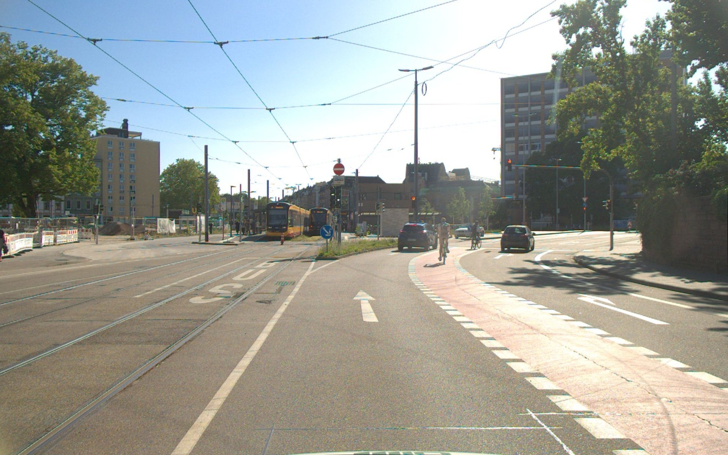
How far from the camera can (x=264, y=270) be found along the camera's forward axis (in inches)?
797

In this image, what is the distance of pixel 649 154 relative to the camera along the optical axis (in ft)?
107

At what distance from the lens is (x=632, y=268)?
22.2 m

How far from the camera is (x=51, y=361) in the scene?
22.6ft

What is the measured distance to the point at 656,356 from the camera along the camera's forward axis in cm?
737

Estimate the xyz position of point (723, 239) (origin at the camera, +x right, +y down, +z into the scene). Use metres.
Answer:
(11.13, 0.47, 19.26)

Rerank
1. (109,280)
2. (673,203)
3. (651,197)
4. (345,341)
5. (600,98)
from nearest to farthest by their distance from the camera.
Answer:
1. (345,341)
2. (109,280)
3. (673,203)
4. (651,197)
5. (600,98)

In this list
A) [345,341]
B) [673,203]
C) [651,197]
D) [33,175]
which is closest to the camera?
[345,341]

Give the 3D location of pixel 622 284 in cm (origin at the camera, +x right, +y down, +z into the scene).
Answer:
(722, 165, 1749)

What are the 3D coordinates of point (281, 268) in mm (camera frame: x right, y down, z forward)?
(-3105, 1484, 21401)

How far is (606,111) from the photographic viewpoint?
122ft

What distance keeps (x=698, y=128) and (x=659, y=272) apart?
842 inches

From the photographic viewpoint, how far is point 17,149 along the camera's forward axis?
61.5 m

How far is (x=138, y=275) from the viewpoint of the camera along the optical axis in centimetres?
1884

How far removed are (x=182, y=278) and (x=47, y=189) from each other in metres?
63.0

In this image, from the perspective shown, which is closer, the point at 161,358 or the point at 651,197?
the point at 161,358

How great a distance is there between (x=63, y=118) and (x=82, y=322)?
68.1 metres

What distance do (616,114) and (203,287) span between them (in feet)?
91.6

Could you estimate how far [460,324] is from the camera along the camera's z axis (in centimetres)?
961

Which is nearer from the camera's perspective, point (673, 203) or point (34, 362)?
point (34, 362)

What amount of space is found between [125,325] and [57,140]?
6983 centimetres

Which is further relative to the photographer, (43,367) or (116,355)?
(116,355)

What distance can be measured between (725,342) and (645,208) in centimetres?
1912
